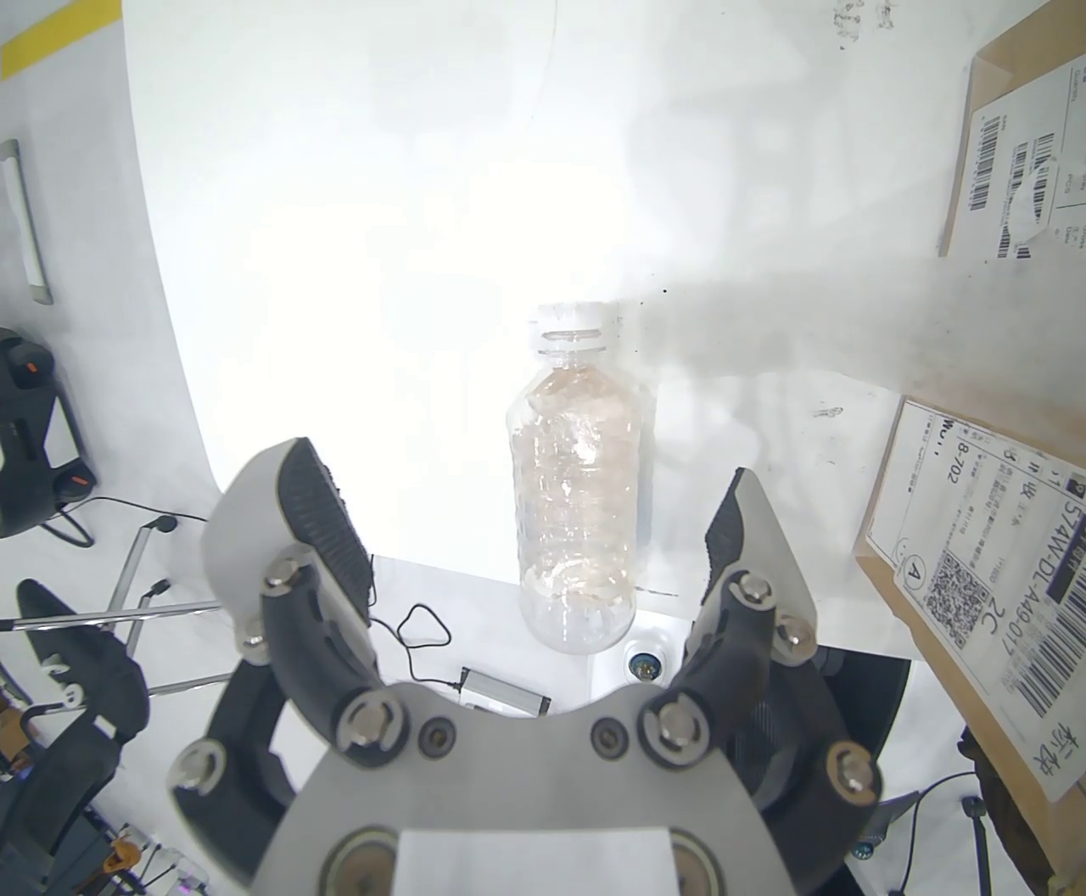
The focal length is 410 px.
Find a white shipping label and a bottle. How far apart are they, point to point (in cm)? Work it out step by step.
White shipping label: at (944, 523), depth ≈ 16.2 cm
Bottle: at (574, 424), depth ≈ 19.1 cm
Difference across the image ≈ 16.3 cm
Depth difference = 19.1 − 16.2 = 2.9 cm
Total distance = √(difference across the image² + depth difference²) = √(16.3² + 2.9²) = 16.6 cm
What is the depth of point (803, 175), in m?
0.17
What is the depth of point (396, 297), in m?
0.23
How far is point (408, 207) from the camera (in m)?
0.21
